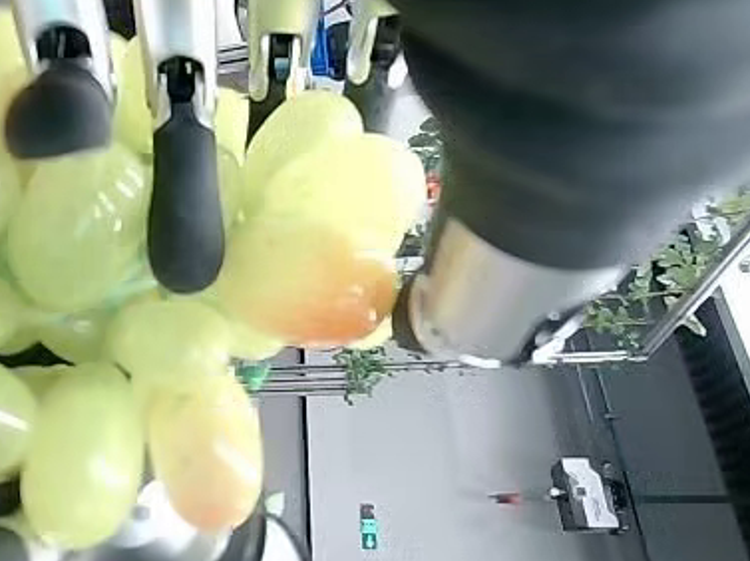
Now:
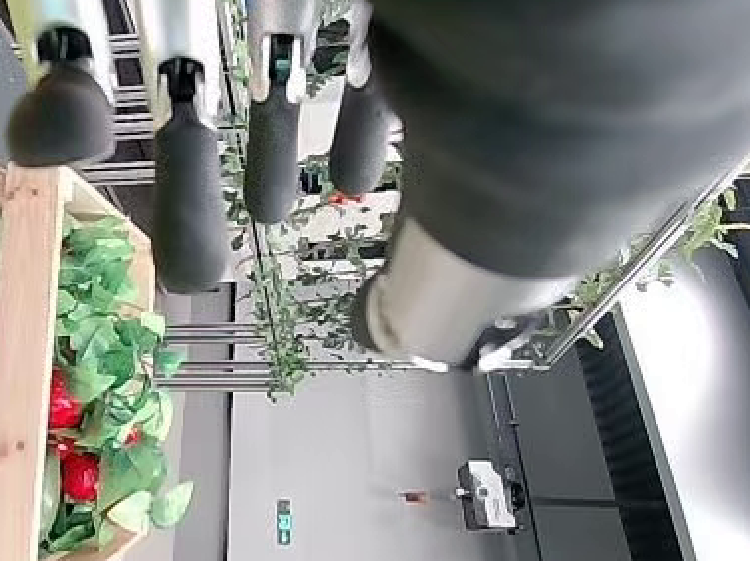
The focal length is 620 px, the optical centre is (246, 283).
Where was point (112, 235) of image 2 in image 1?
hidden
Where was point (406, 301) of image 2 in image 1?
moved
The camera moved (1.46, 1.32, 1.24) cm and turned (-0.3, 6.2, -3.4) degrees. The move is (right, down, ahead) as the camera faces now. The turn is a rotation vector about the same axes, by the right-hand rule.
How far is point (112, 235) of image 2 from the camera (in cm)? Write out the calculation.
Match in image 1: hidden, so can't triangulate
Depth by eye ~ 65.4 cm
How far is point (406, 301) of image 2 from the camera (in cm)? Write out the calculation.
Match in image 1: it moved, so can't triangulate
Depth by eye ~ 9.0 cm
